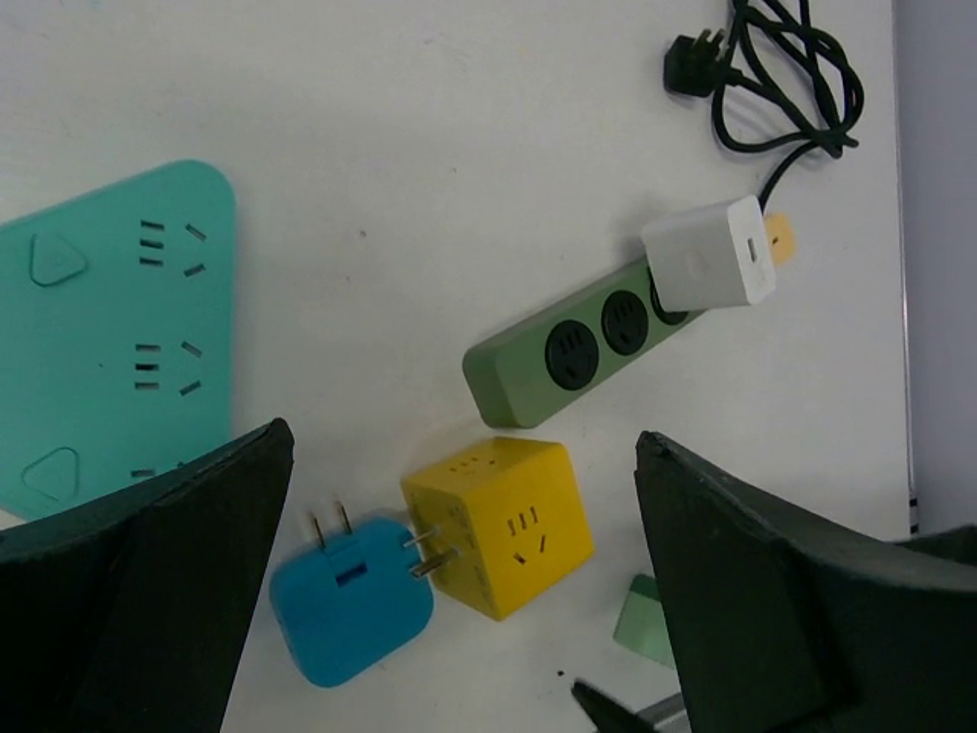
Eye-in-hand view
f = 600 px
Prompt: Where would the black plug seen at (693, 60) land, bottom or top, once the image is given a quarter-turn counterclockwise?
Response: top

Prompt: Which vertical rule-of-thirds line is the white adapter seen at (710, 258) nearer to: left or right?
Response: right

Prompt: To find the white adapter seen at (710, 258) in a copy of this photo rotated 180 degrees, should you look on the left or right?
Response: left

